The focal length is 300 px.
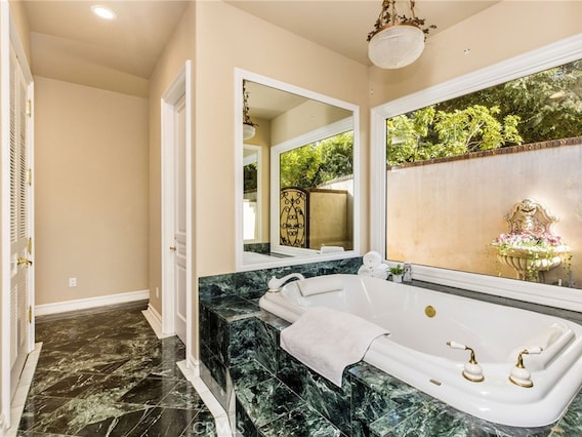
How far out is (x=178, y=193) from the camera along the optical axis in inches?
114

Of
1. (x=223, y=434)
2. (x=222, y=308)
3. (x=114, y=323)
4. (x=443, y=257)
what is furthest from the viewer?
(x=114, y=323)

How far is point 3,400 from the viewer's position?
5.63 feet

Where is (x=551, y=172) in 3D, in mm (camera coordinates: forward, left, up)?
(2047, -1809, 317)

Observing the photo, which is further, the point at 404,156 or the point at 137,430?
the point at 404,156

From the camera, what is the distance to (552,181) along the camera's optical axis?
204 centimetres

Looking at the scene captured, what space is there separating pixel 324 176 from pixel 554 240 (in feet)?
6.03

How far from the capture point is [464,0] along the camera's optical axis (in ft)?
7.14

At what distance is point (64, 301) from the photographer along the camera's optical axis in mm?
3795

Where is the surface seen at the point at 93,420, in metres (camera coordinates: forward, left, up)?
(1.80, 1.14, -1.17)

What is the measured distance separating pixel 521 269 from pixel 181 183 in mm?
2834

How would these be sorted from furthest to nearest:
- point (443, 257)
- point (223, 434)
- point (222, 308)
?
point (443, 257) → point (222, 308) → point (223, 434)

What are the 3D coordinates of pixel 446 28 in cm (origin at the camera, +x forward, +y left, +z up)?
(249, -129, 158)

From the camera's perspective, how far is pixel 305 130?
277 centimetres

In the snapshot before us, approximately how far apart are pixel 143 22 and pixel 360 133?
2.13 m

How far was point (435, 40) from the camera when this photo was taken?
2573mm

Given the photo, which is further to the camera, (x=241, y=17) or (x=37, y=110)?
(x=37, y=110)

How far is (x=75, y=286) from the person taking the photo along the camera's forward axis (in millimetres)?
3866

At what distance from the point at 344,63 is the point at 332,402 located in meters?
2.88

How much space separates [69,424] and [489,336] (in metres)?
2.51

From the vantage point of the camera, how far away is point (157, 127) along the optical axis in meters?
3.24

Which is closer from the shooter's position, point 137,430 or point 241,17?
point 137,430

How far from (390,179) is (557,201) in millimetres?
1365
